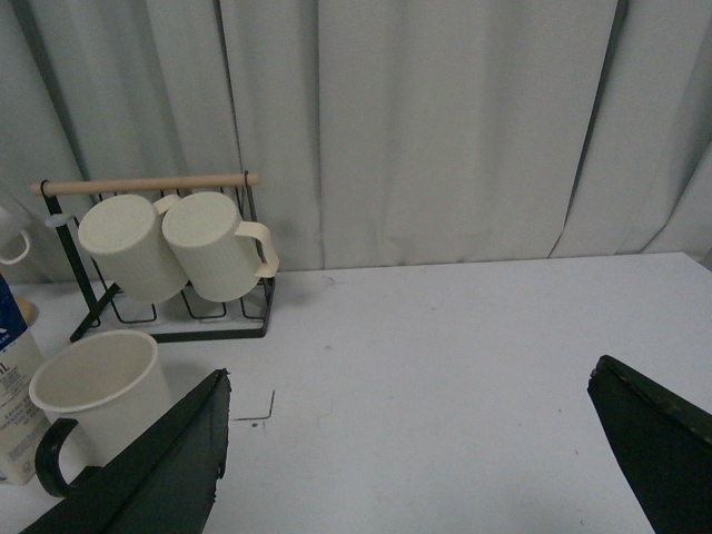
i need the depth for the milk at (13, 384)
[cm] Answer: Approximately 33.9 centimeters
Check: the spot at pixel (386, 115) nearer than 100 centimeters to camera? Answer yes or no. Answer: Yes
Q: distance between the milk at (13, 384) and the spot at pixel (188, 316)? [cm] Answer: Approximately 21.6 centimeters
